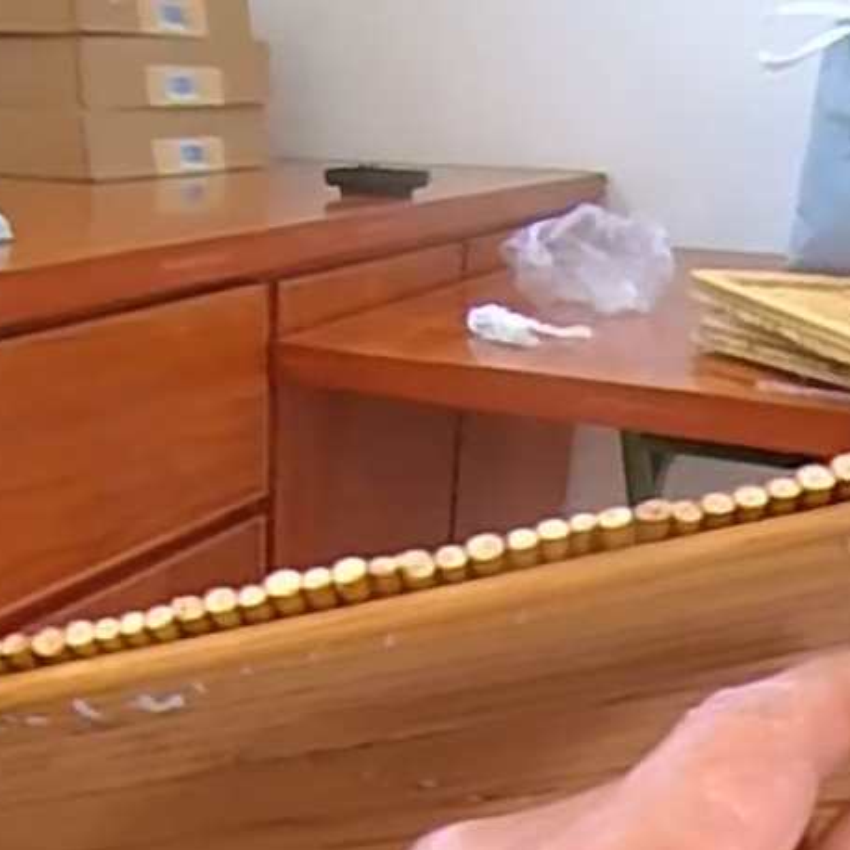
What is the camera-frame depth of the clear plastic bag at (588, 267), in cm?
125.8
